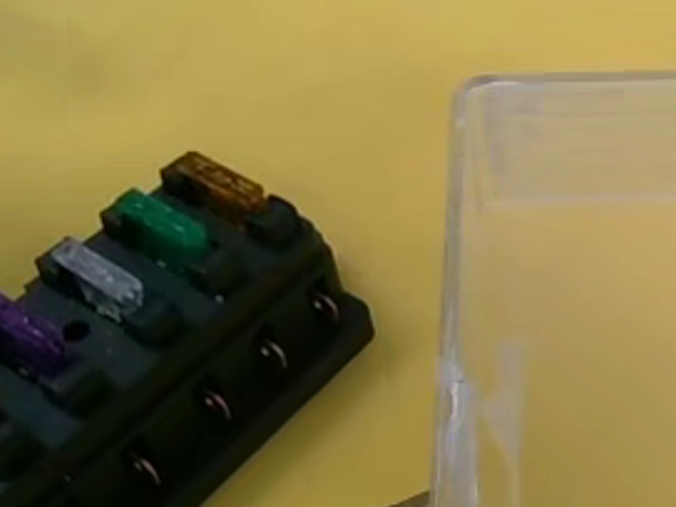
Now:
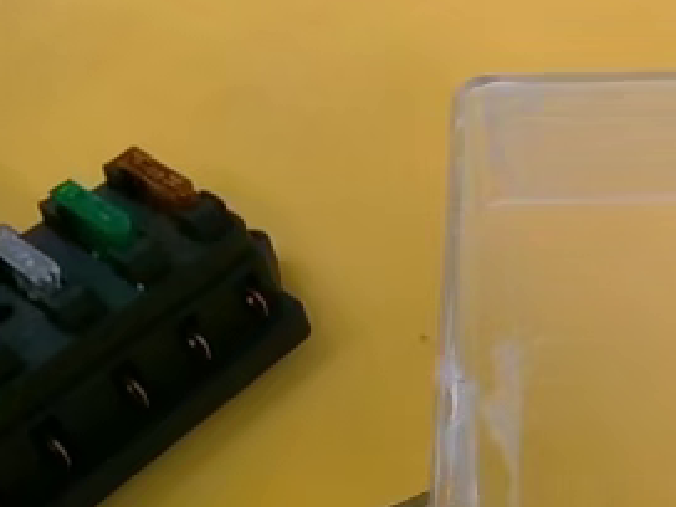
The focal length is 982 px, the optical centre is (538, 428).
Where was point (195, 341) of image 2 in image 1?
[269, 350]
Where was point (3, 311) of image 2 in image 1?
[79, 329]
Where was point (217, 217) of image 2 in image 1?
[289, 222]
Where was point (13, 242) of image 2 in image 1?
[87, 257]
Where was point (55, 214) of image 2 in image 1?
[118, 224]
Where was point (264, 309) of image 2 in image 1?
[334, 313]
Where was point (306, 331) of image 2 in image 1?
[371, 333]
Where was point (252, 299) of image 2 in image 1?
[320, 303]
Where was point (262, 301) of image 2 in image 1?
[331, 306]
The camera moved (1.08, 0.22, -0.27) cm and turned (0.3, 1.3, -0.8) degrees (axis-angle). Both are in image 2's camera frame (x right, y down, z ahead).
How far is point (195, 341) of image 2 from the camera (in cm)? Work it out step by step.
In image 1: (269, 350)
Lens distortion: small
Without the rotation = (269, 350) rotated by (-0.3, -1.3, 0.8) degrees = (246, 351)
Parallax in x = 246 − 195 = 51 px
Pixels from centre = 246 − 538 = -292 px
Depth = (focal length × move right − pixels from centre × move ahead) / parallax = (982 × 1.08 − (-292) × (-0.27)) / 51 = (1060.56 − 78.84) / 51 = 981.72 / 51 = 19.2 cm
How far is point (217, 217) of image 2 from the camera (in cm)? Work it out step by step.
In image 1: (289, 222)
Lens distortion: small
Without the rotation = (289, 222) rotated by (-0.3, -1.3, 0.8) degrees = (268, 223)
Parallax in x = 268 − 217 = 51 px
Pixels from centre = 268 − 538 = -270 px
Depth = (focal length × move right − pixels from centre × move ahead) / parallax = (982 × 1.08 − (-270) × (-0.27)) / 51 = (1060.56 − 72.9) / 51 = 987.66 / 51 = 19.4 cm
